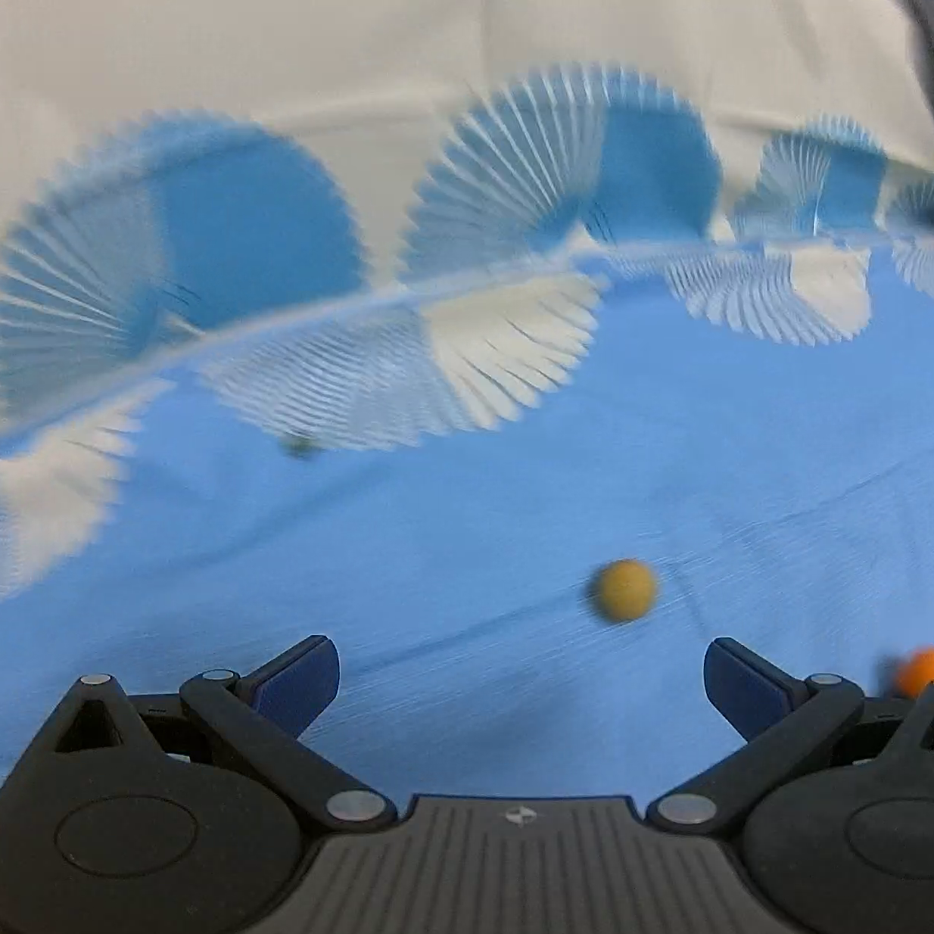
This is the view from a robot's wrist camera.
What's the range from the camera to the small round yellow fruit?
[a] 24 centimetres [b] 14 centimetres
a
Camera-to-blue cloth range?
[a] 16 centimetres [b] 31 centimetres
b
With the gripper opened to 1.6 centimetres, will the small round yellow fruit fit between the fingers?
[a] Yes [b] No
b
What is the true 3D distance from the small round yellow fruit at [624, 591] to the blue cloth at [843, 453]?
[a] 11 centimetres [b] 18 centimetres
b
